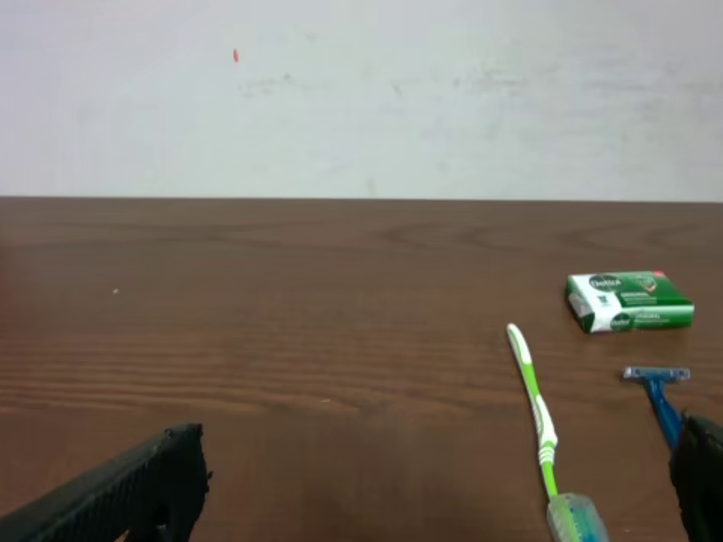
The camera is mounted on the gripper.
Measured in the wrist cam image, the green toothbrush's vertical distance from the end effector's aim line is 14.9cm down.
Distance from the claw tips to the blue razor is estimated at 29.1cm.
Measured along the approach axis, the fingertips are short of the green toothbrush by 10.1cm.
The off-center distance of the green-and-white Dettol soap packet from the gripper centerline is 15.1cm right.
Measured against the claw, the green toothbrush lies right.
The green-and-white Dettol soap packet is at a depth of 38.3cm.
